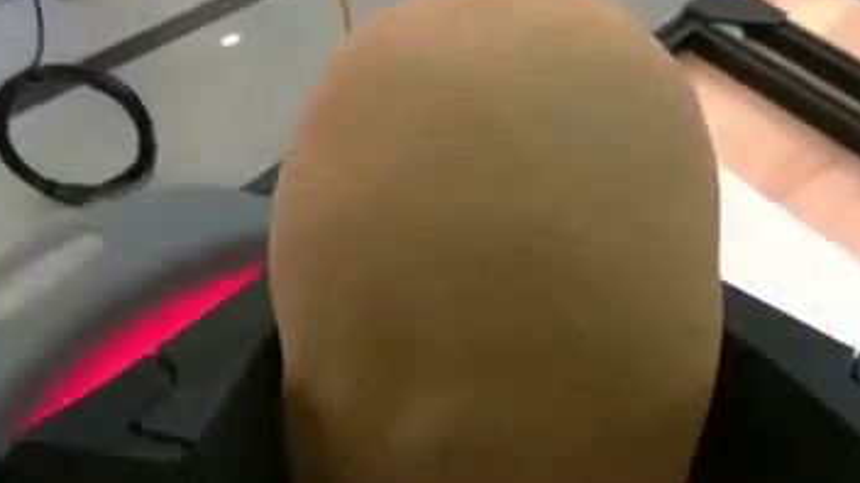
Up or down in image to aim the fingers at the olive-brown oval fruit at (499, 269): up
